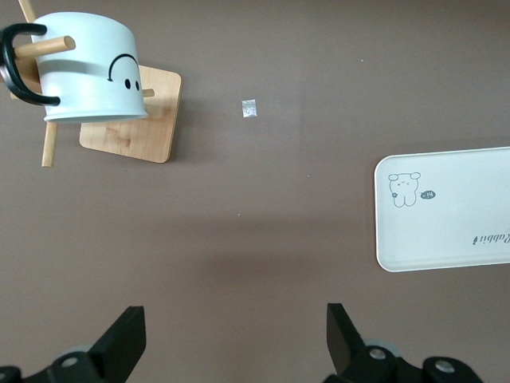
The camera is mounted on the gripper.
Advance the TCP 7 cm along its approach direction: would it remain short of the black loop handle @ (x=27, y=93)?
yes
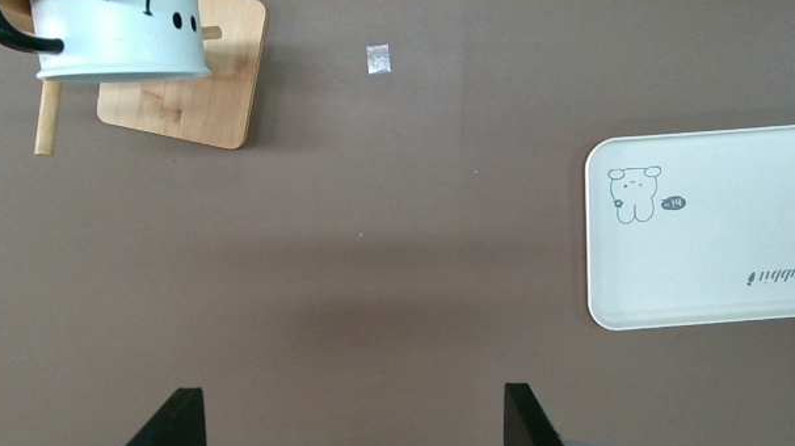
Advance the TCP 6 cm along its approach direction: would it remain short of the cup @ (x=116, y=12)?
yes
